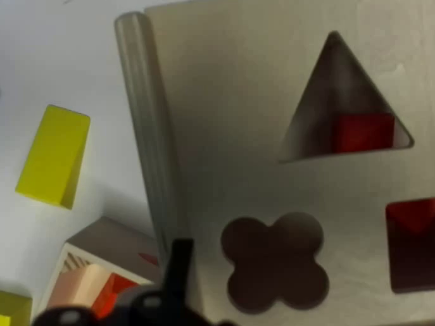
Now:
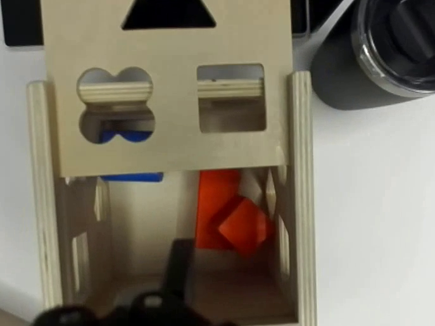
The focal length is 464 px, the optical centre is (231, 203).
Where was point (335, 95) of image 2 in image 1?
out of view
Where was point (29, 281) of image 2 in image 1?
hidden
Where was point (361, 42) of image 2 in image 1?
out of view
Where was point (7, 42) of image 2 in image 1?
out of view
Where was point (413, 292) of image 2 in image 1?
out of view
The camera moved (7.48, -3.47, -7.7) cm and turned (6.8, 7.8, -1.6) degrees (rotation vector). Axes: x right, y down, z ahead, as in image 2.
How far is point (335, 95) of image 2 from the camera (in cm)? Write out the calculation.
In image 1: out of view, so can't triangulate
Depth ≈ 33.6 cm
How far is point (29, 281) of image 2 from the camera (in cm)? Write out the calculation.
In image 1: hidden, so can't triangulate
Depth ≈ 37.5 cm
